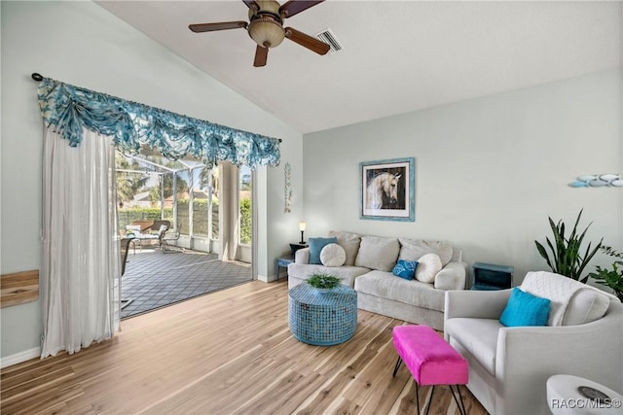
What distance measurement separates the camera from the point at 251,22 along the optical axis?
75.5 inches

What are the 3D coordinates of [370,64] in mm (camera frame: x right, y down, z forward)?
(685, -1664, 3012)

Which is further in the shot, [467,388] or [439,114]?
[439,114]

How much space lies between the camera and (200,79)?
140 inches

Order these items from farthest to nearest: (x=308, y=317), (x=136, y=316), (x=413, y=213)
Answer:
(x=413, y=213) → (x=136, y=316) → (x=308, y=317)

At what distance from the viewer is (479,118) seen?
336cm

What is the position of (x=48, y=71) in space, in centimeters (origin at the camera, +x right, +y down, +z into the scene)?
(-243, -126, 239)

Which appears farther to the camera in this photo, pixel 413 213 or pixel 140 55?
pixel 413 213

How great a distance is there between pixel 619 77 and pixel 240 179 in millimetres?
5753

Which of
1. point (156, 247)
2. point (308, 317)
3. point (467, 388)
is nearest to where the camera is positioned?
point (467, 388)

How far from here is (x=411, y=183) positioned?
391 centimetres

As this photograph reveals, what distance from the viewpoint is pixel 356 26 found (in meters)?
2.53

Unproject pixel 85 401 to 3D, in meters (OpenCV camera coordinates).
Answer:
(-1.62, 1.39, 1.85)

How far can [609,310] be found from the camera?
5.44 ft

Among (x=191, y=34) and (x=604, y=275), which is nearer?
(x=604, y=275)

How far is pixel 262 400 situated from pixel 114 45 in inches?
148

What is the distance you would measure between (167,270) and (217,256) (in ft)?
4.90

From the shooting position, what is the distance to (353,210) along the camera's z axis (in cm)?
456

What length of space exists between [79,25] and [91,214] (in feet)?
6.18

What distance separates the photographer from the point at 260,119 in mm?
4328

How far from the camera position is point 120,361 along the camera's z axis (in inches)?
91.5

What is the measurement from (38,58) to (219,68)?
1.75m

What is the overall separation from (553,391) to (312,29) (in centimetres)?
326
